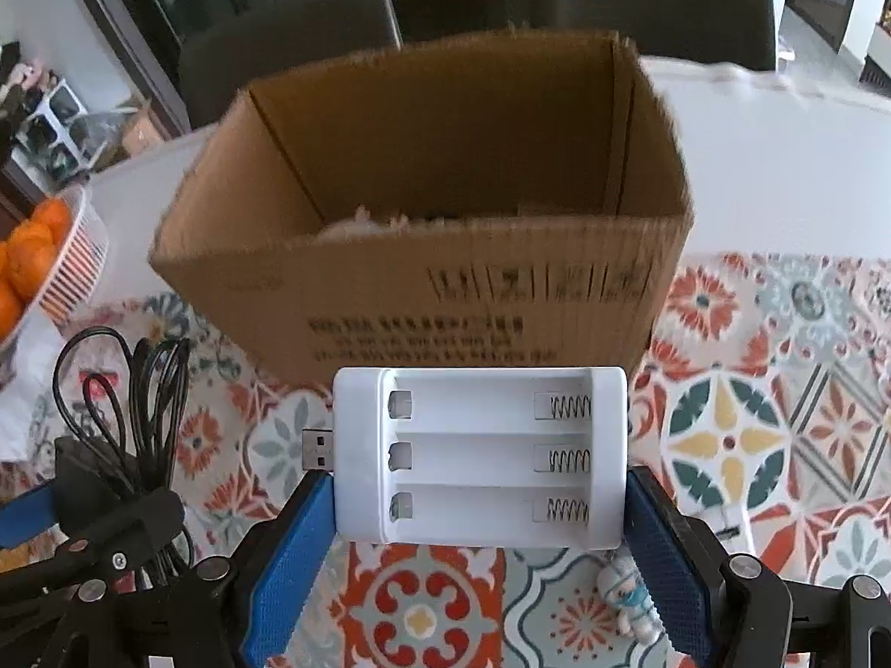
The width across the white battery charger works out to 46 mm.
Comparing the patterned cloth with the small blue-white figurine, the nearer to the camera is the small blue-white figurine.
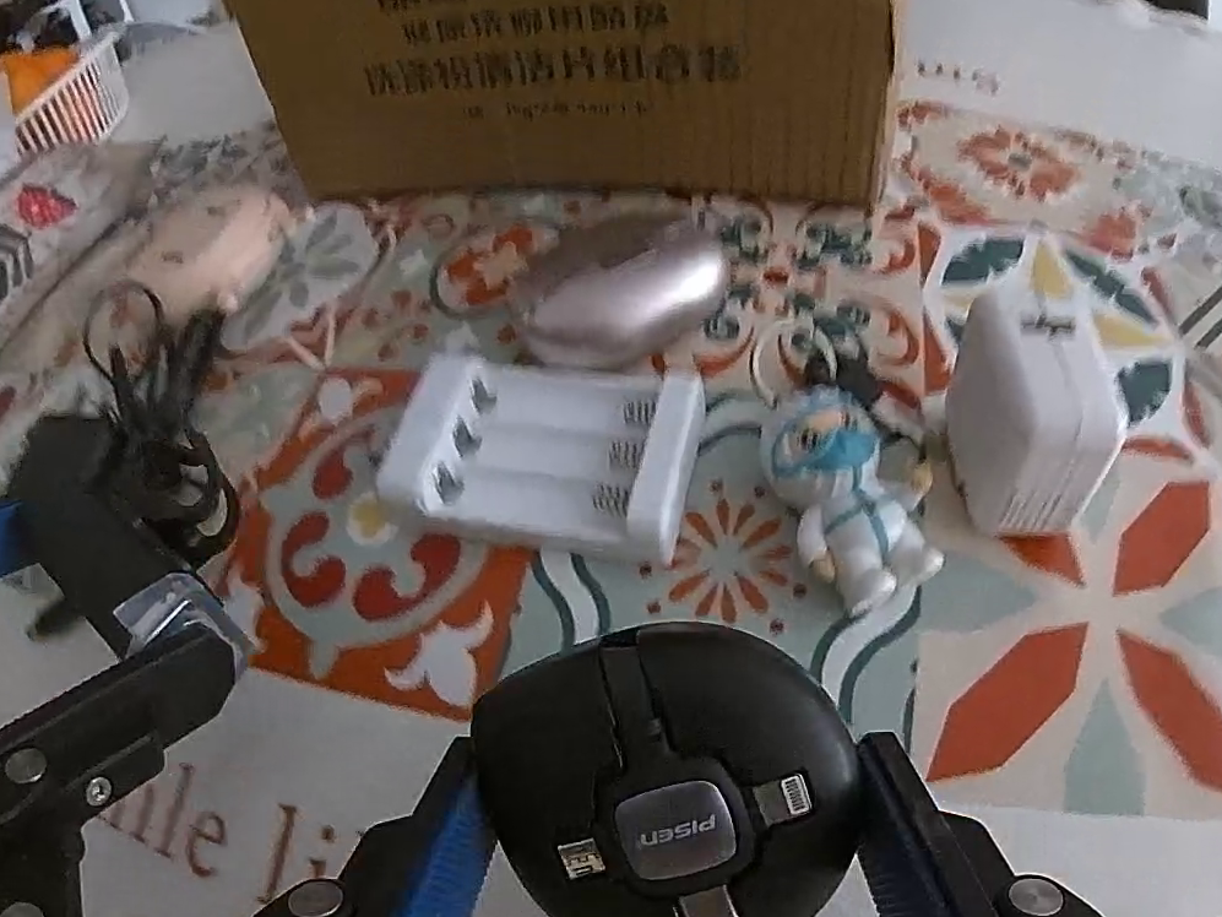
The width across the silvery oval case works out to 58 mm.
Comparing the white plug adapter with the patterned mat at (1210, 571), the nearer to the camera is the white plug adapter.
